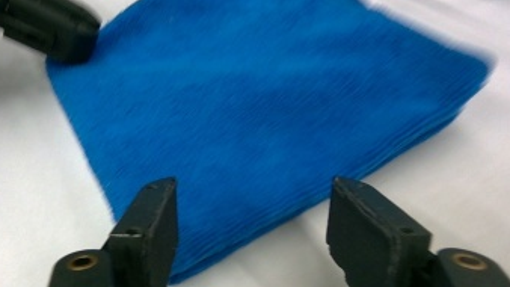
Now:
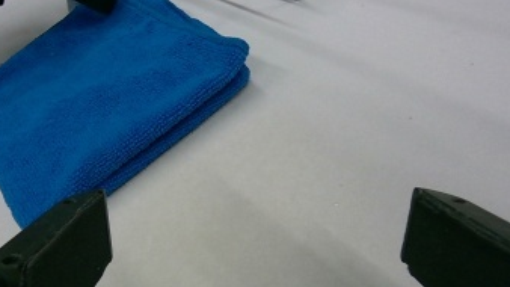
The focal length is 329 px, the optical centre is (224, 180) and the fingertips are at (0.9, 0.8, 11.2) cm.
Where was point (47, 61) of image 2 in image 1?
[166, 27]
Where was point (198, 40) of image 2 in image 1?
[399, 33]
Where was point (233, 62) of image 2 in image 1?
[455, 94]
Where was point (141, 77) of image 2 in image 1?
[306, 76]
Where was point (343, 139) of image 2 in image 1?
out of view
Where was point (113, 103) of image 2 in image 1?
[264, 106]
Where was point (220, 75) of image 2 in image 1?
[434, 112]
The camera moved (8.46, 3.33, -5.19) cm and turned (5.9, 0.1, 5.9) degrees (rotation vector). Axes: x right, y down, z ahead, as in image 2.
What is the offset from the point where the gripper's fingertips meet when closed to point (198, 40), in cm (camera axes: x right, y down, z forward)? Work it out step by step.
Match in image 1: (399, 33)
Lens distortion: small
Without the rotation = (399, 33) rotated by (-5.9, -0.1, -5.9) degrees = (377, 56)
Disparity in x = 377 - 198 = 179 px
Pixels from centre = 377 - 224 = 153 px
Depth = (focal length * move right - pixels from centre * move ahead) / disparity = (329 * 8.46 - 153 * (-5.19)) / 179 = (2783.34 - (-794.07)) / 179 = 3577.41 / 179 = 20.0 cm
Right of the camera = (x - centre x) * depth / focal length = (198 - 224) * 20.0 / 329 = -1.6 cm
Down from the camera = (y - centre y) * depth / focal length = (40 - 180) * 20.0 / 329 = -8.5 cm
Offset = (right, down, depth) - fingertips = (-1.6, -8.5, 20.0) - (0.9, 0.8, 11.2) = (-2.5, -9.3, 8.8) cm
Would the fingertips close on that exact spot? no
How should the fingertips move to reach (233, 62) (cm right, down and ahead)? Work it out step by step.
Match in image 1: (455, 94)
Lens distortion: small
Without the rotation = (455, 94) rotated by (-5.9, -0.1, -5.9) degrees = (440, 107)
Disparity in x = 440 - 233 = 207 px
Pixels from centre = 440 - 224 = 216 px
Depth = (focal length * move right - pixels from centre * move ahead) / disparity = (329 * 8.46 - 216 * (-5.19)) / 207 = (2783.34 - (-1121.04)) / 207 = 3904.38 / 207 = 18.9 cm
Right of the camera = (x - centre x) * depth / focal length = (233 - 224) * 18.9 / 329 = 0.5 cm
Down from the camera = (y - centre y) * depth / focal length = (62 - 180) * 18.9 / 329 = -6.8 cm
Offset = (right, down, depth) - fingertips = (0.5, -6.8, 18.9) - (0.9, 0.8, 11.2) = (-0.4, -7.6, 7.7) cm
Would the fingertips close on that exact spot? no
